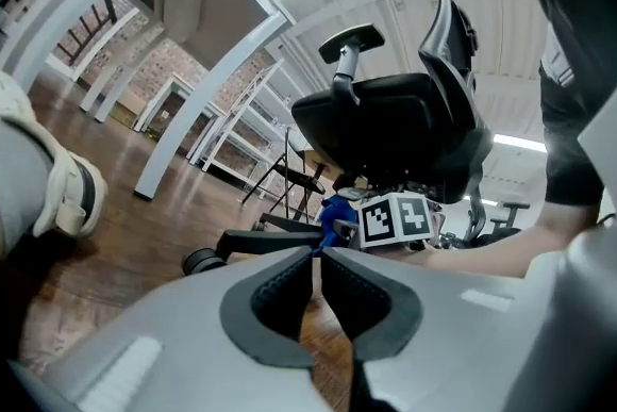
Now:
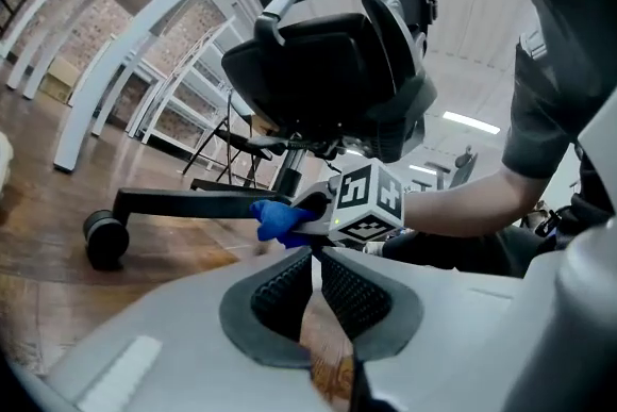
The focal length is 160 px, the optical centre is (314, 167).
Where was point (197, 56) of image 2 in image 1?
[252, 96]
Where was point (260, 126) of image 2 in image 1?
[312, 160]
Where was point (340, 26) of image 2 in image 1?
[410, 88]
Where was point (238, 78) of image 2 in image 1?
[309, 127]
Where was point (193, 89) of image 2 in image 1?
[248, 125]
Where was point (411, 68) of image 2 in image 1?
[471, 121]
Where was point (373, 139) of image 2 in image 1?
[439, 186]
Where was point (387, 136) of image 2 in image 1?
[453, 184]
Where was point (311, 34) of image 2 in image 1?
[383, 95]
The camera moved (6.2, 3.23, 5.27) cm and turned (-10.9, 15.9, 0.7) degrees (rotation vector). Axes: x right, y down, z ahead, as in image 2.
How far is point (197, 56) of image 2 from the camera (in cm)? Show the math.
Same point in image 1: (252, 96)
Lens distortion: too large to triangulate
Depth by eye ≈ 145.0 cm
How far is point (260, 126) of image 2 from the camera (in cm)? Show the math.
Same point in image 1: (312, 160)
Lens distortion: small
Without the rotation = (312, 160) rotated by (10.9, -15.9, -0.7) degrees = (265, 128)
Parallax in x = 265 - 260 = 5 px, too small to triangulate
Depth by eye ≈ 167.8 cm
